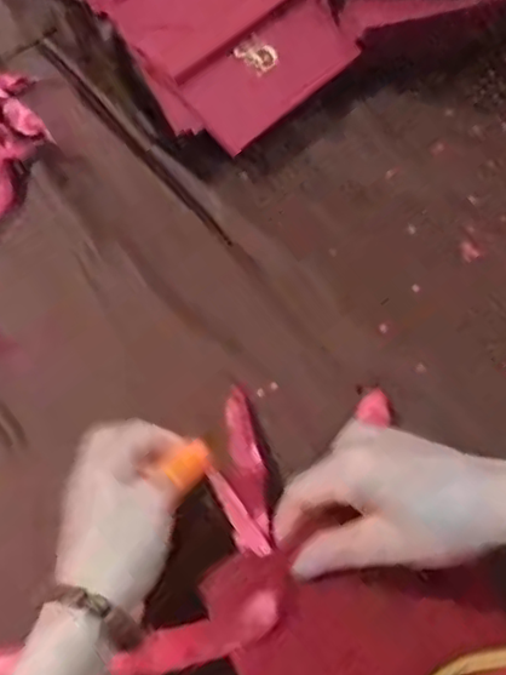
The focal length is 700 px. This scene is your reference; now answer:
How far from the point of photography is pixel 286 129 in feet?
1.891

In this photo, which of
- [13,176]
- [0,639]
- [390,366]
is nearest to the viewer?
[0,639]

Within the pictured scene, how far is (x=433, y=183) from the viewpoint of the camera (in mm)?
554

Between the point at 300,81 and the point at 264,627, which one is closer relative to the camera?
the point at 264,627

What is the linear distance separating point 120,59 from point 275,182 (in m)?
0.183

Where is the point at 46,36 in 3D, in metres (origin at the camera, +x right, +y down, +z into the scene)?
(-0.189, -0.272, 0.616)

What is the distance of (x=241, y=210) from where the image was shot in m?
0.547

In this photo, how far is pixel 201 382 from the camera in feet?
1.632

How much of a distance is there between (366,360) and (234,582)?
0.579 feet

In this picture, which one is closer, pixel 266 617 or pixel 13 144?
pixel 266 617

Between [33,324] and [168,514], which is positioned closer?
[168,514]

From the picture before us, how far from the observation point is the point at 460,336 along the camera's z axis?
0.507 m

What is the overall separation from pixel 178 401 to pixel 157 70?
0.896ft

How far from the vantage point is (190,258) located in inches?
20.94

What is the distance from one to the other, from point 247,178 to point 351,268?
113 mm

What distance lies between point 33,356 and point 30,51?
0.293 metres

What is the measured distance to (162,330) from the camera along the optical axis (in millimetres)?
508

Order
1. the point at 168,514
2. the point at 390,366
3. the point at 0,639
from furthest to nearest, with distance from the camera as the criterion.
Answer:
the point at 390,366 > the point at 0,639 > the point at 168,514

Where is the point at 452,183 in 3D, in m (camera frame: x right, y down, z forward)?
(0.164, -0.125, 0.559)

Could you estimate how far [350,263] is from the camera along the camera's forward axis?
53.0 cm

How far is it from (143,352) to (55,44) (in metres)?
0.312

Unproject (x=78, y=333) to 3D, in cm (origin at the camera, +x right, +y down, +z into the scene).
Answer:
(-12.0, -0.5, 50.2)

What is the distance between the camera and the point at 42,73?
0.597 m
